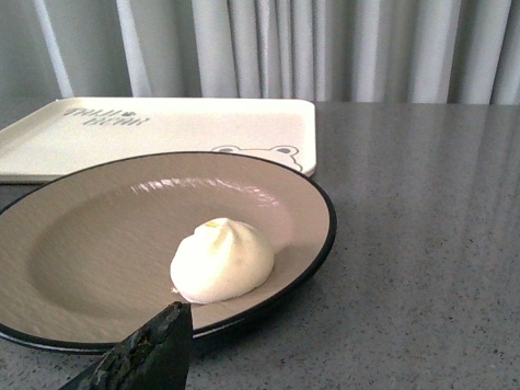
the round taupe-beige plate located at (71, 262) along-axis offset from the gripper tips:
0.155 metres
L/R of the round taupe-beige plate w.r.t. gripper:
left
